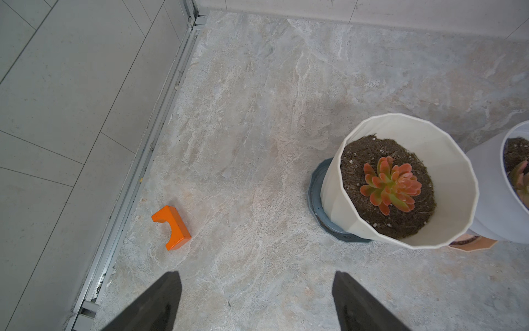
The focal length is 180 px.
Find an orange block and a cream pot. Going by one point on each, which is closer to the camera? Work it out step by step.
Orange block: at (174, 225), depth: about 28.6 cm
Cream pot: at (446, 160), depth: about 20.8 cm
Compare the depths: 20.8 < 28.6
Answer: cream pot
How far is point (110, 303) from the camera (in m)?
0.286
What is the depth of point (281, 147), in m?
0.346
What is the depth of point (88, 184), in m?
0.312
